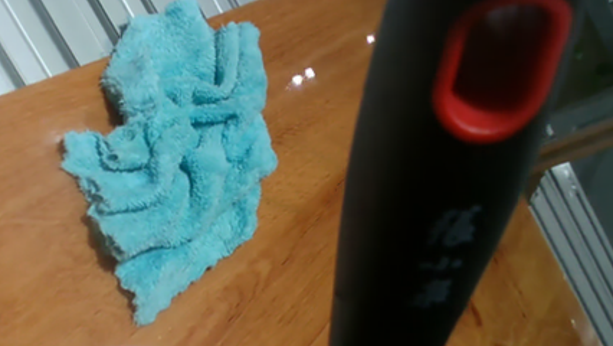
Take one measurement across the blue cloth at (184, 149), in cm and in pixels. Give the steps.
Physical span ~ 17.2 cm
Opposite edges: (127, 27), (233, 252)
Apparent span = sqrt((233 - 127)**2 + (252 - 27)**2) = 249 px
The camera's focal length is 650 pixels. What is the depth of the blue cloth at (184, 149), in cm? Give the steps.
Distance from the camera = focal length * physical span / apparent span = 650 * 17.2 / 249 = 44.9 cm
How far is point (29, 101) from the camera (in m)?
0.405
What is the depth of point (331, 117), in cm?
59.4
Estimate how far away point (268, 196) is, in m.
0.514
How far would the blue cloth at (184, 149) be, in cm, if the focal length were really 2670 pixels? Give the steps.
Distance from the camera = focal length * physical span / apparent span = 2670 * 17.2 / 249 = 184.4 cm
